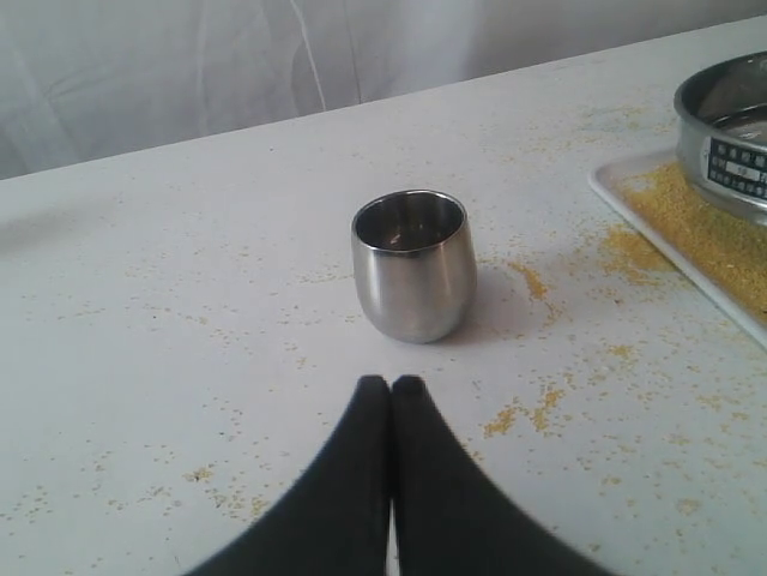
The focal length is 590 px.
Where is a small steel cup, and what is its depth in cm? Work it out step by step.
Position in the image: (411, 237)
Endpoints: (402, 192), (427, 341)
Span in pixels = √((427 - 402)² + (341 - 192)²) = 151 px
Actual span ≈ 9.1 cm
Depth = focal length × actual span / span in pixels = 590 × 9.1 / 151 = 35.6 cm
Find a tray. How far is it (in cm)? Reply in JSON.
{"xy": [605, 179], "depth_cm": 48.3}
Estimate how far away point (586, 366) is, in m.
0.32
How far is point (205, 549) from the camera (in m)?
0.27
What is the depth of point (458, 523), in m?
0.07
